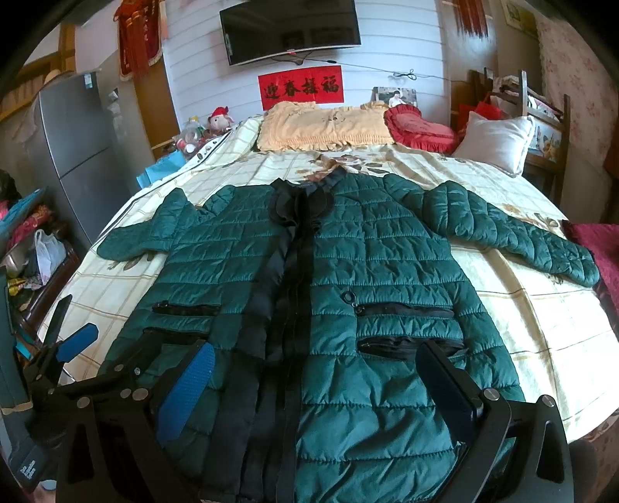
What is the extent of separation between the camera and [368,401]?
0.549 feet

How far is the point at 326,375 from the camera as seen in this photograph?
7.34 inches

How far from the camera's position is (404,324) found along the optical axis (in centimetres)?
21.7

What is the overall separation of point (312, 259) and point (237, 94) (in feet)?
4.67

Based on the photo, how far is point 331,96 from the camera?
1.09 m

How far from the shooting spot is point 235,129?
1061mm

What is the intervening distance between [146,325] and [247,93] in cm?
144.9

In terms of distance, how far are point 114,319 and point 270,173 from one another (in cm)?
55.6

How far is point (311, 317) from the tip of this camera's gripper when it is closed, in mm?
108

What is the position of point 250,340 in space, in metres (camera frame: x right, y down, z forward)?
(-0.059, 0.063, 0.219)

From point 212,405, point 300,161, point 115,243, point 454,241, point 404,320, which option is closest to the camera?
point 212,405

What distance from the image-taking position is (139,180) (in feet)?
3.18

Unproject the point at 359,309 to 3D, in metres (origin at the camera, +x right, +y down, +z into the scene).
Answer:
(0.048, 0.035, 0.239)

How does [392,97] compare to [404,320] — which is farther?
[392,97]

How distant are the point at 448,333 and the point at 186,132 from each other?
1.51 metres

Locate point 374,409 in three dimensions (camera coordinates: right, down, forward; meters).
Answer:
(0.049, 0.106, 0.162)

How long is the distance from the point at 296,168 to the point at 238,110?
956mm

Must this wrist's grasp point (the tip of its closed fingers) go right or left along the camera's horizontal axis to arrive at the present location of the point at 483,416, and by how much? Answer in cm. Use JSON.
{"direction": "right", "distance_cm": 5.5}

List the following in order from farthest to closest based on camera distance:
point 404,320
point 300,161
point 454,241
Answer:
point 300,161, point 454,241, point 404,320

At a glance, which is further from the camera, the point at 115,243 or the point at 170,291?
the point at 115,243

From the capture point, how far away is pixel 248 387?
18.5 cm

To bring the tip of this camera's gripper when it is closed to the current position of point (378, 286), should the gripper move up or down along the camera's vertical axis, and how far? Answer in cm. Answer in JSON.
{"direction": "up", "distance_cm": 2.4}

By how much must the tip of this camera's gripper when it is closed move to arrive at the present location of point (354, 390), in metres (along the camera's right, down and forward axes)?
(0.033, 0.057, 0.045)

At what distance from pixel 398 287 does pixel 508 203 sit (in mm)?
472

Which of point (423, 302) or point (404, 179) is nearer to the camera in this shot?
point (423, 302)

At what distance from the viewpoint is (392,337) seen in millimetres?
210

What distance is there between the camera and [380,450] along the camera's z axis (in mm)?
134
